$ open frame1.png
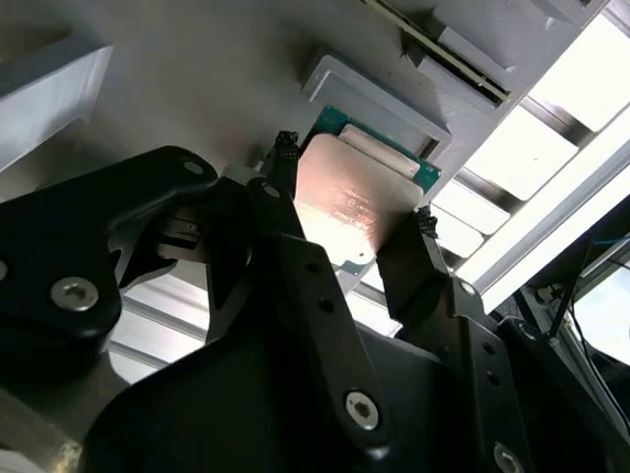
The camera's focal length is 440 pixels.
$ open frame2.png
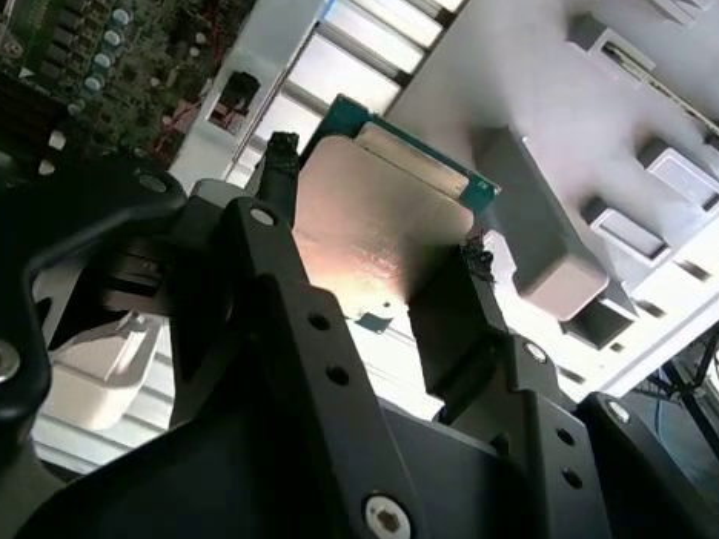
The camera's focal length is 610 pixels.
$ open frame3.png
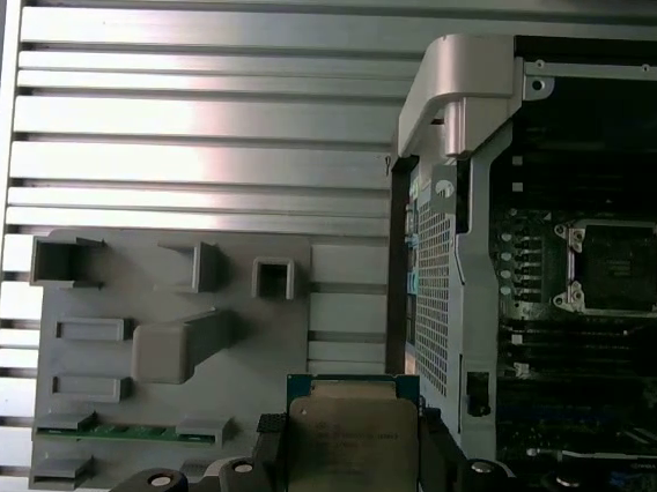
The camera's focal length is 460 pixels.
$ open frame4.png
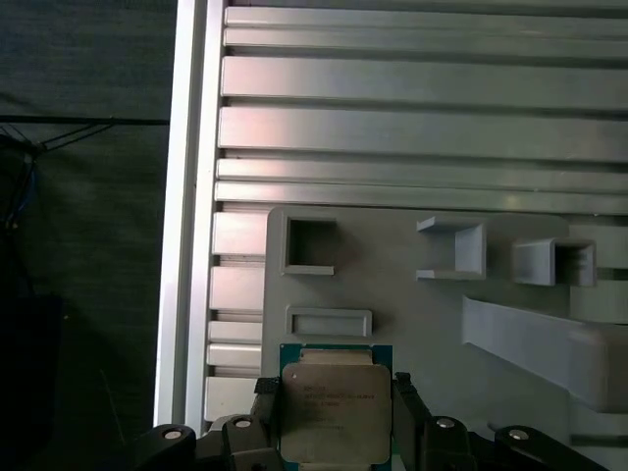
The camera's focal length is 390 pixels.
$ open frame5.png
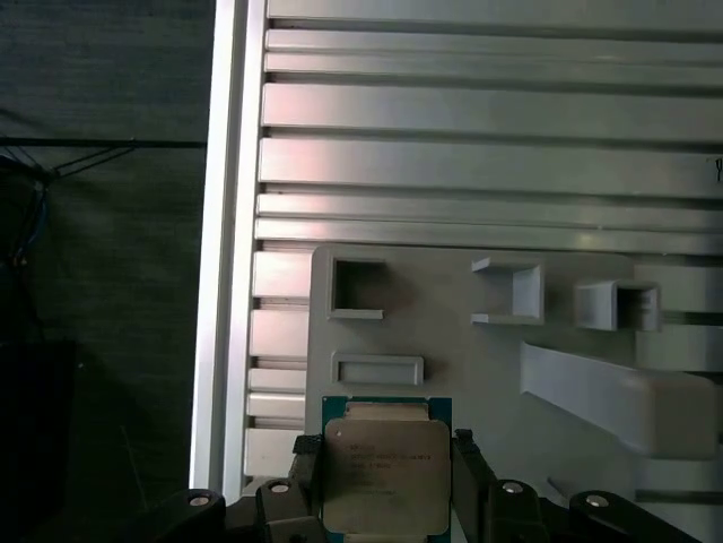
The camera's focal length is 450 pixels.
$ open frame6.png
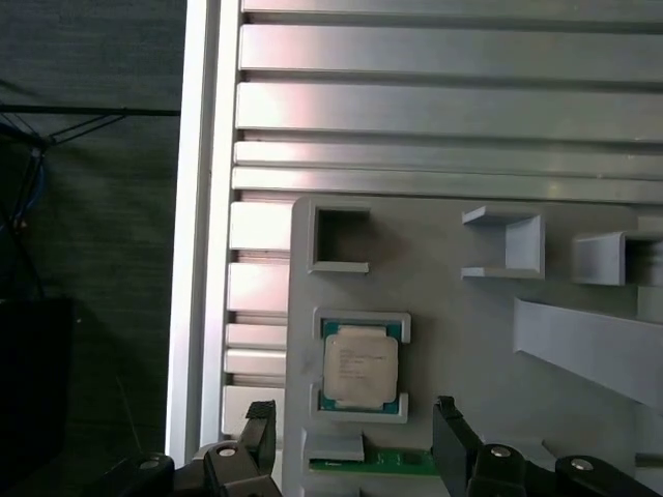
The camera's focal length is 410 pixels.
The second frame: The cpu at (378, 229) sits 15 centimetres from the camera.
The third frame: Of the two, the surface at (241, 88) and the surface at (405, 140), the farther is the surface at (241, 88).
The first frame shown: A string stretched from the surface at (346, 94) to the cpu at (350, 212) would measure 4 centimetres.
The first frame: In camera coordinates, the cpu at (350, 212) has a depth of 14 centimetres.
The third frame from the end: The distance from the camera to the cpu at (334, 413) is 15 centimetres.
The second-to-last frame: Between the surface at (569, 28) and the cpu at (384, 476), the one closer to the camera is the cpu at (384, 476).
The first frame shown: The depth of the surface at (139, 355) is 27 centimetres.
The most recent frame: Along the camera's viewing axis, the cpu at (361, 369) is 24 centimetres out.
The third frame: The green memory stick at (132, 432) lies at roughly 34 centimetres from the camera.
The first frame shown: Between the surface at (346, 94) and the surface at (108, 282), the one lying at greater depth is the surface at (346, 94).
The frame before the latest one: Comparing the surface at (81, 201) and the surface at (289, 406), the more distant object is the surface at (81, 201).
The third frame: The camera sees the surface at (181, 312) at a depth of 36 centimetres.
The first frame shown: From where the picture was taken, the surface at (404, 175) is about 14 centimetres away.
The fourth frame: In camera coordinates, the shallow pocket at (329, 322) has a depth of 26 centimetres.
